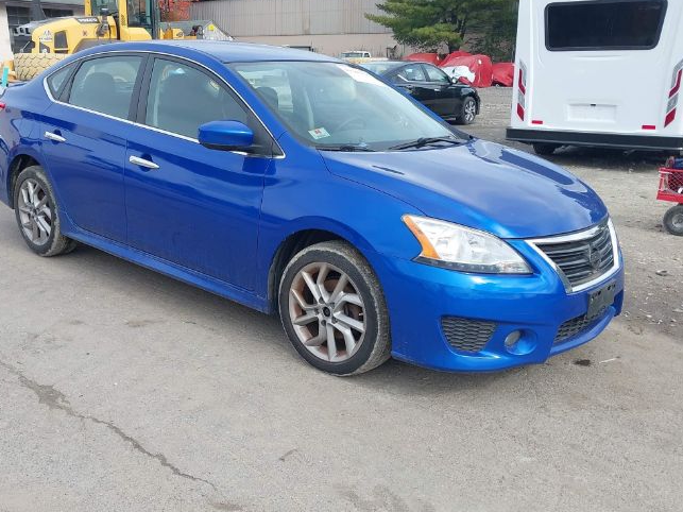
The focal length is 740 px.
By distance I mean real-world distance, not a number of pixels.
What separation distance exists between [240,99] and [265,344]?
147cm

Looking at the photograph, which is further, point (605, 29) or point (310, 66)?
point (605, 29)

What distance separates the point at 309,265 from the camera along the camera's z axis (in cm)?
395

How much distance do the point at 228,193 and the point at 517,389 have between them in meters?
1.93

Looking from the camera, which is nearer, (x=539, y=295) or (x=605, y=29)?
(x=539, y=295)

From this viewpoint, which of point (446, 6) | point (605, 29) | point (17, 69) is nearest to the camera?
point (605, 29)

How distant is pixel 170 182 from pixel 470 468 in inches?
98.6

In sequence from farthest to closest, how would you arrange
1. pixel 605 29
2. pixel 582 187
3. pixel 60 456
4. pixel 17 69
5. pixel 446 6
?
1. pixel 446 6
2. pixel 17 69
3. pixel 605 29
4. pixel 582 187
5. pixel 60 456

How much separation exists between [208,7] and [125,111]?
54309 millimetres

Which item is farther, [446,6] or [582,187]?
[446,6]

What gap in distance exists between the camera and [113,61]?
17.2ft

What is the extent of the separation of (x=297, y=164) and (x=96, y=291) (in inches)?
82.6

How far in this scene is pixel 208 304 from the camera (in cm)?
506

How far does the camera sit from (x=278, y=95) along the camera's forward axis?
4.49m

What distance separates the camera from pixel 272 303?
4258 millimetres

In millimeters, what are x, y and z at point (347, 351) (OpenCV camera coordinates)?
(33, 503, 3902)

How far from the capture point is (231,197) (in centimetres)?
423

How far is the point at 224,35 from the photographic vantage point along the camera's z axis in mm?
31560

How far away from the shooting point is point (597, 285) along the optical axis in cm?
386

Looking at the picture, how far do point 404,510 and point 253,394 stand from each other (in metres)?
1.16

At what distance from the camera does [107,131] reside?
498cm

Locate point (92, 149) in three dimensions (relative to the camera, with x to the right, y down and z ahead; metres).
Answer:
(-1.73, -0.74, 5.06)

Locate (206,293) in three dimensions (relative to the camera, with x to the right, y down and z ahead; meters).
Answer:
(-0.97, 0.27, 5.25)
